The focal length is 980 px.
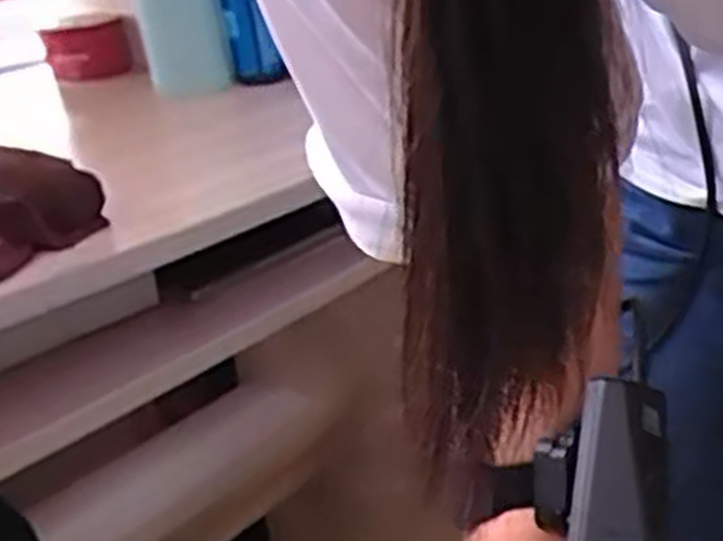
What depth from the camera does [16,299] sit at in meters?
0.516

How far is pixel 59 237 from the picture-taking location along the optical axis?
1.841 feet

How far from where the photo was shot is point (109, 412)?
0.588 meters

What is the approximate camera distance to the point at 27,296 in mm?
524

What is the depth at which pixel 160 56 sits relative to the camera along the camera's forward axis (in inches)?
37.74

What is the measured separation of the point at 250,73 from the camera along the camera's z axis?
0.945m

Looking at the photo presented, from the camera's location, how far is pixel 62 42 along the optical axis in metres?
1.083

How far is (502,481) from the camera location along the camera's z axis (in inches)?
14.75

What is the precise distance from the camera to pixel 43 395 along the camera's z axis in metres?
0.594
